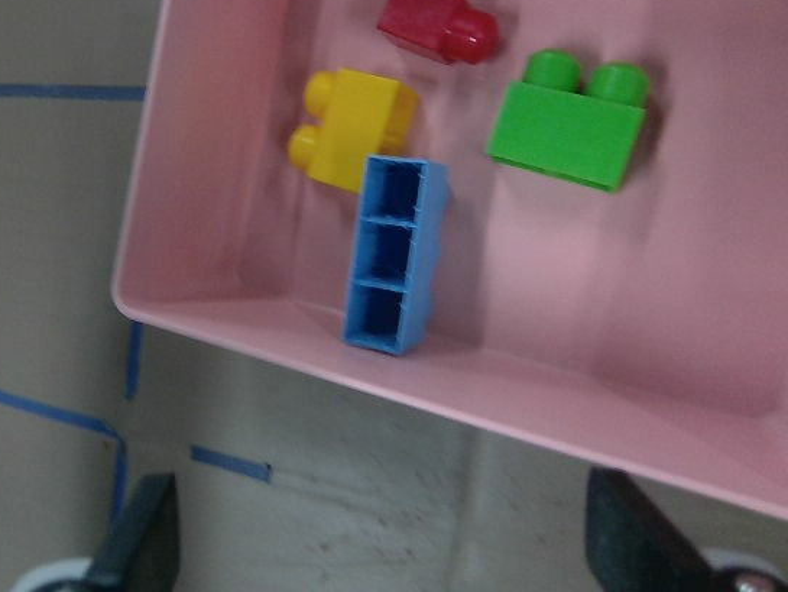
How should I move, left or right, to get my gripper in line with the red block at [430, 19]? The red block at [430, 19]? right.
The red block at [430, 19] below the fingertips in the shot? No.
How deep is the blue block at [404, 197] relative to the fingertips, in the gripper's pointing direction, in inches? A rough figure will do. Estimated 8 in.
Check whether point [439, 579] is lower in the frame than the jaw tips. Yes.
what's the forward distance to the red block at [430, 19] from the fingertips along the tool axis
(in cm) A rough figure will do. About 21 cm, forward only.
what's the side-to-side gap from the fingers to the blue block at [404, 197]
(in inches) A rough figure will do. Close to 1 in to the right.
